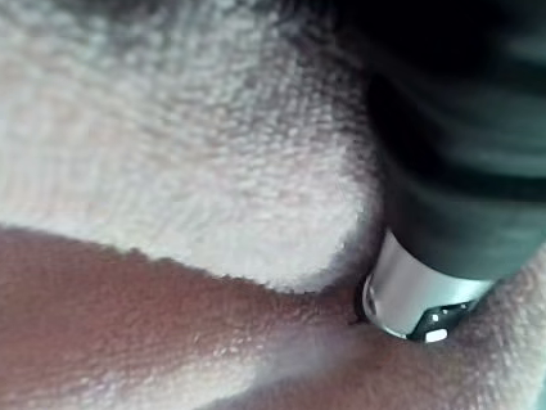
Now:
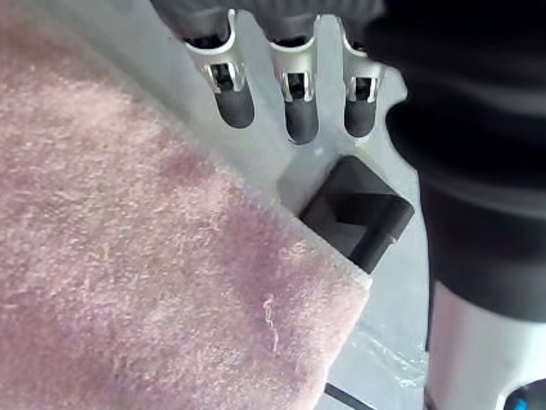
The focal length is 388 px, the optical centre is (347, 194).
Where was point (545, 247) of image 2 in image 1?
on the gripper
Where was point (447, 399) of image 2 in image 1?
on the gripper
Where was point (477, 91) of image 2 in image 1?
on the gripper
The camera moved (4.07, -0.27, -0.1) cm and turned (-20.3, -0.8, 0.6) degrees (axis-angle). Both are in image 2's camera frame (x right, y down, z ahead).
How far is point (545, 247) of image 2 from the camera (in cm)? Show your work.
Match in image 1: it moves with the camera, so can't triangulate
Depth ≈ 5.2 cm
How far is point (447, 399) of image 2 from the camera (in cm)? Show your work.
Match in image 1: it moves with the camera, so can't triangulate
Depth ≈ 7.7 cm
